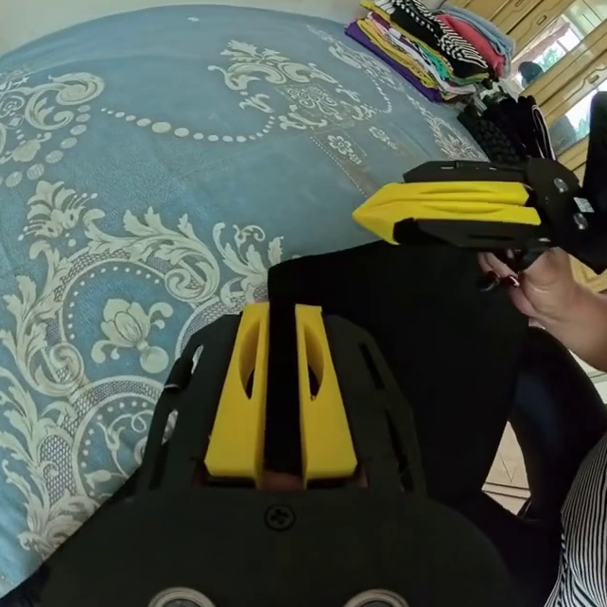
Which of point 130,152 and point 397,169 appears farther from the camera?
point 397,169

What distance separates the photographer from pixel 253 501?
0.153 feet

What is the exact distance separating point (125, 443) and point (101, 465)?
21 mm

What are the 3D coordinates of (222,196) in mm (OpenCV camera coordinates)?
(-63, -86, 196)

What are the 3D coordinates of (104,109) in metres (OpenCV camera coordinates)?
(-0.192, -0.199, 0.175)

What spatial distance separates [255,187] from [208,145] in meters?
0.06

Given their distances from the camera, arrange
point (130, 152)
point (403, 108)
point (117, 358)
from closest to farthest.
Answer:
point (117, 358), point (130, 152), point (403, 108)

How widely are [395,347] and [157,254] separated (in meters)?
0.20

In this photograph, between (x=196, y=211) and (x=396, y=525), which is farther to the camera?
(x=196, y=211)

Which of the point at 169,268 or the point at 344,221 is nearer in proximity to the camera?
the point at 169,268

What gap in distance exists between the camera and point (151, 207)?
0.17m

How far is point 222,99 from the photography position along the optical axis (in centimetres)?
23.6

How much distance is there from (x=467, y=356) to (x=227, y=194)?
275 millimetres

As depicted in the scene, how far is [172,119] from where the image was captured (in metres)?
0.20

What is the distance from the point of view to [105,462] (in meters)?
0.11

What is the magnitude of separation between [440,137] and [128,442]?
26.02 inches

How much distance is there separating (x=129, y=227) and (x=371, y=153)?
0.29 metres

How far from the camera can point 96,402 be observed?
0.384ft

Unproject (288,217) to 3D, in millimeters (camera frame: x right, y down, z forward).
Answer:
(-12, -72, 215)

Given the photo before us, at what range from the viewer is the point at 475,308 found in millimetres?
274

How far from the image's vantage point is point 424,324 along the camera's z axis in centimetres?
23.0

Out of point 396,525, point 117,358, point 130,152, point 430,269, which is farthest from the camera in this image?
point 430,269

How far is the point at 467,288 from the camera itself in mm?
278
